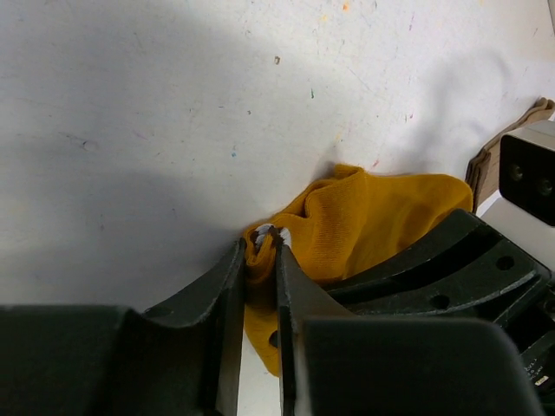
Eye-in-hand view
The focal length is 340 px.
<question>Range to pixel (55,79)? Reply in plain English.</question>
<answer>In this image, the depth of pixel (55,79) is roughly 3.4 in.</answer>
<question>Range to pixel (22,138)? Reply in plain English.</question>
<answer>In this image, the depth of pixel (22,138) is roughly 3.4 in.</answer>
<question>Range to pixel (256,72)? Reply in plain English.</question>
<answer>In this image, the depth of pixel (256,72) is roughly 5.0 in.</answer>
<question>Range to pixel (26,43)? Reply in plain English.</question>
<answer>In this image, the depth of pixel (26,43) is roughly 3.1 in.</answer>
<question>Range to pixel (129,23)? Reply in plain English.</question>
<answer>In this image, the depth of pixel (129,23) is roughly 3.6 in.</answer>
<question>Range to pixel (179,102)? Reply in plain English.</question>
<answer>In this image, the depth of pixel (179,102) is roughly 4.4 in.</answer>
